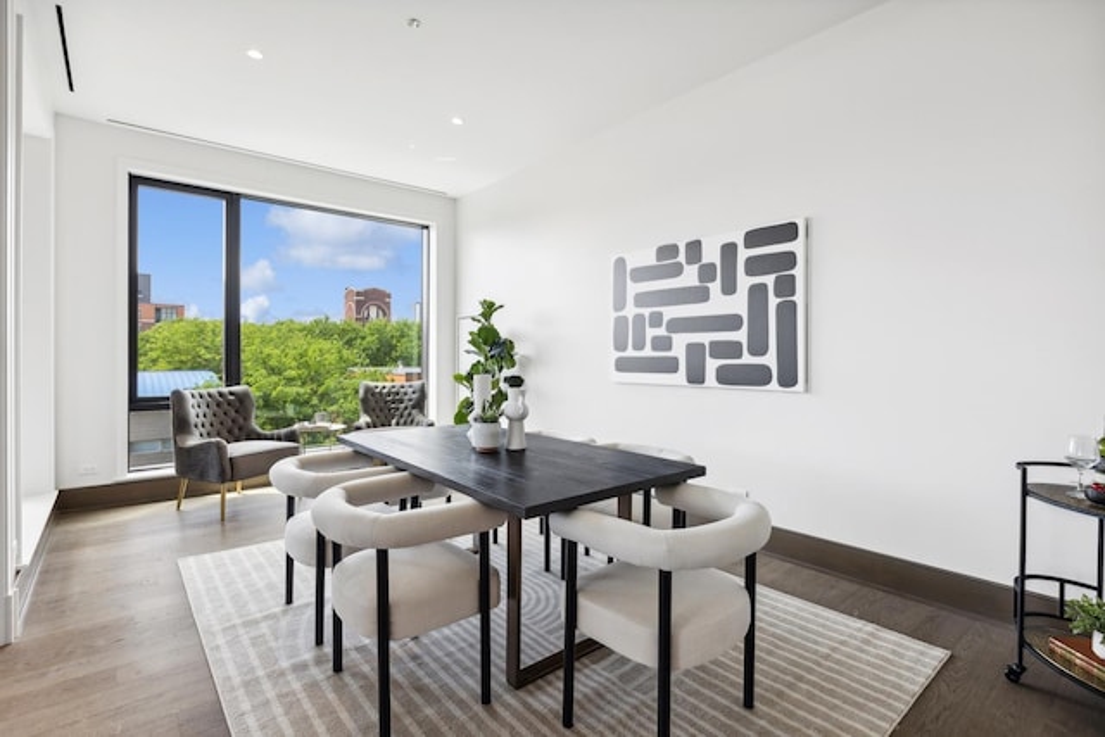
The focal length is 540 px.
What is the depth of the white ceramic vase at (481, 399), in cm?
266.4
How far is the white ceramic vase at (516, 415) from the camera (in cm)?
260.0
